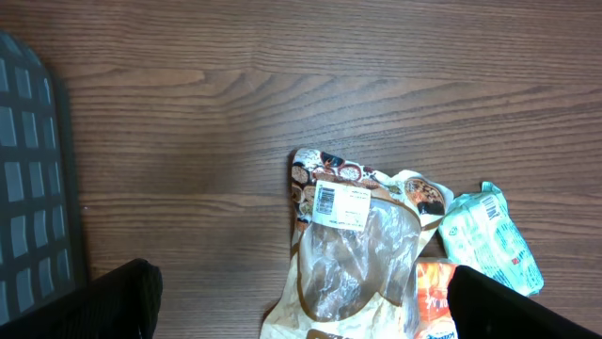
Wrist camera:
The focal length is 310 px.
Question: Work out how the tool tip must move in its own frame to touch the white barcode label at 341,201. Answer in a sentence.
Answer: It's 1.4 inches right, 2.8 inches down and 6.3 inches forward in the gripper's frame.

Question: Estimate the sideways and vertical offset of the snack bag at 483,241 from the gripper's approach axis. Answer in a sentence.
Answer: In the gripper's own frame, pointing the fingers straight at the snack bag at 483,241 calls for a shift of 7.4 inches right and 5.2 inches down.

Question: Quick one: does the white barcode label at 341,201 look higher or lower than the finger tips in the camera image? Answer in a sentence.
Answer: The white barcode label at 341,201 is higher in the camera image.

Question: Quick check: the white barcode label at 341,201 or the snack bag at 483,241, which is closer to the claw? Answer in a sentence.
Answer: The white barcode label, it's closer.

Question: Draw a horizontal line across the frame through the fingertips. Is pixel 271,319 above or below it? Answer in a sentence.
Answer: In the frame, pixel 271,319 is below the fingertips.

